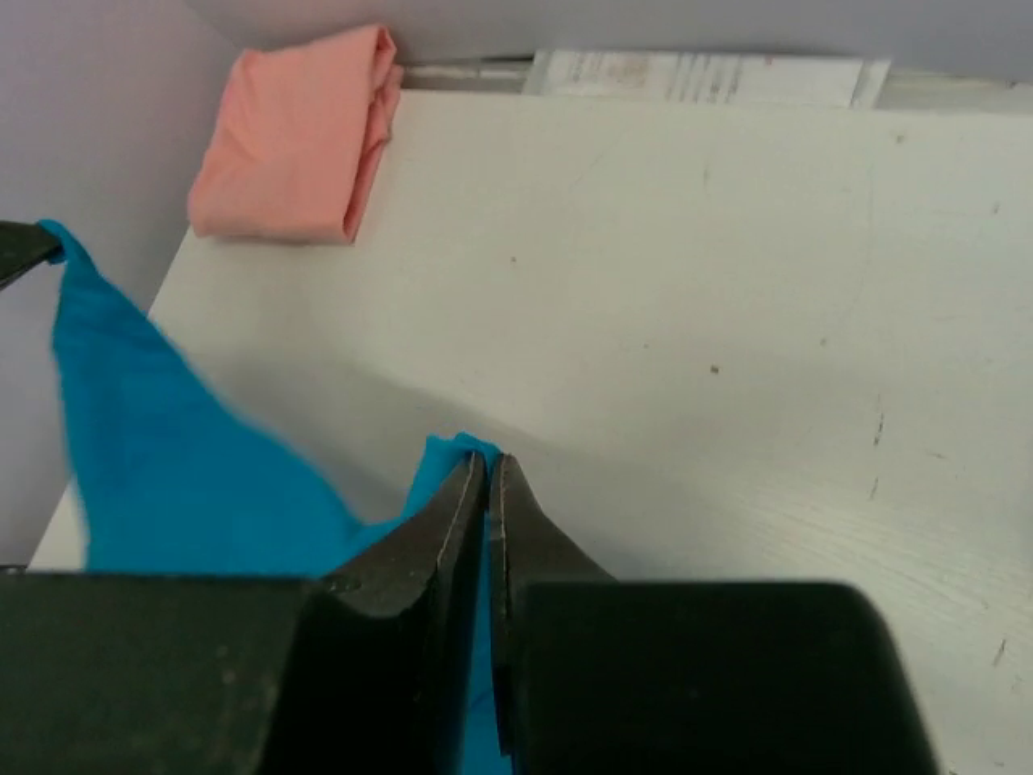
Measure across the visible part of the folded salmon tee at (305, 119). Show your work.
Physical span ≈ 23.8 cm
Edges: (265, 238), (333, 36)
Apparent span = √((333 - 265)² + (238 - 36)²) = 213 px
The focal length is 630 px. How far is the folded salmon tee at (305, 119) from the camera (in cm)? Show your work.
Distance = focal length × physical span / apparent span = 630 × 23.8 / 213 = 70.4 cm
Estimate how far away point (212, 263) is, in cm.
77.3
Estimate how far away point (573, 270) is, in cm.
53.2
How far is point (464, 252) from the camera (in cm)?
59.3
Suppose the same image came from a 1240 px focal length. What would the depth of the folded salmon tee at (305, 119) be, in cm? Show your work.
Distance = focal length × physical span / apparent span = 1240 × 23.8 / 213 = 138.6 cm
